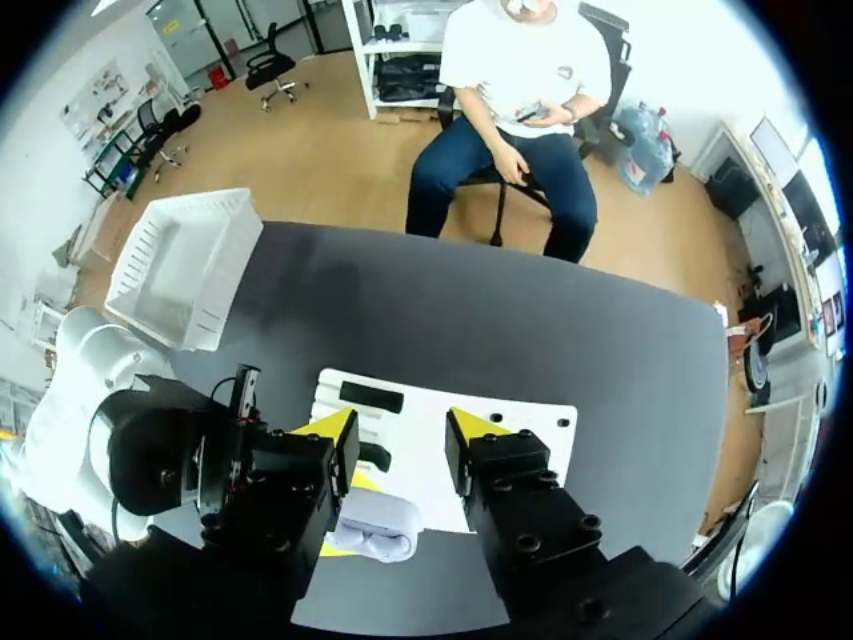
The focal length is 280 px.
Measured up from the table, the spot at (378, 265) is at 0 millimetres.
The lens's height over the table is 311 millimetres.
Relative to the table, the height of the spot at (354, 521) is 194 millimetres.
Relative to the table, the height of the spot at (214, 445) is 180 millimetres.
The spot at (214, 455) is 180 millimetres above the table.
